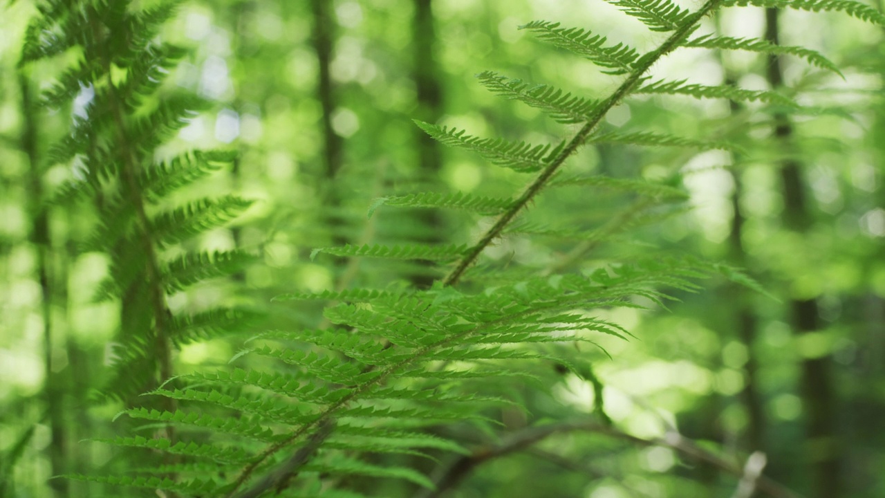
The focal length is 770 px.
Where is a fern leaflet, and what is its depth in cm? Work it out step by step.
Pixel: (587, 46)
Edge pixels: (521, 25), (634, 63)
Apparent span = √((634 − 521)² + (63 − 25)²) = 119 px
Physical span ≈ 8.0 cm
Distance from the camera = focal length × physical span ÷ apparent span = 770 × 8.0 ÷ 119 = 51.8 cm
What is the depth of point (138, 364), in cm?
68.4
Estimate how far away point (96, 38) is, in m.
0.667
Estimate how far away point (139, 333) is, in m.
0.684
